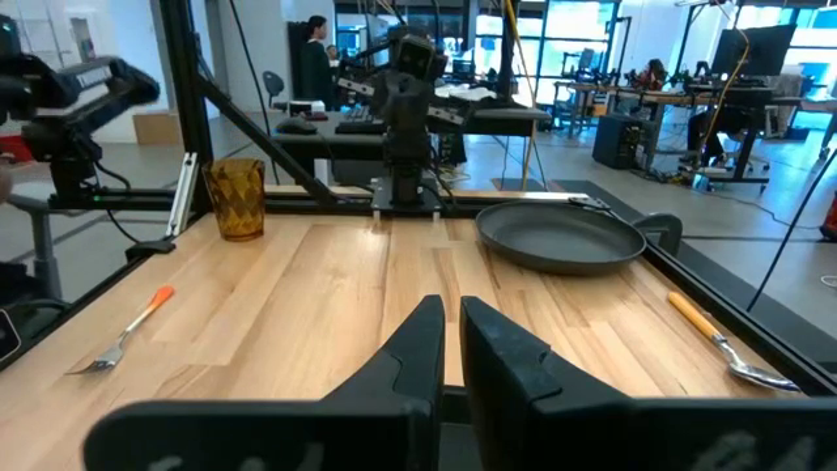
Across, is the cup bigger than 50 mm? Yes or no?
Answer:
Yes
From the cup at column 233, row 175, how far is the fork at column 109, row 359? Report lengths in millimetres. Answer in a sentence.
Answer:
I get 304 mm.
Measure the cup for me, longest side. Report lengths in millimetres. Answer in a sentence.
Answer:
That's around 125 mm.
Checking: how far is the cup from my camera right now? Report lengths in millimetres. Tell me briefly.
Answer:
Around 619 mm.
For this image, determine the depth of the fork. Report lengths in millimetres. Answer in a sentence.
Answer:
The fork sits about 397 mm away.
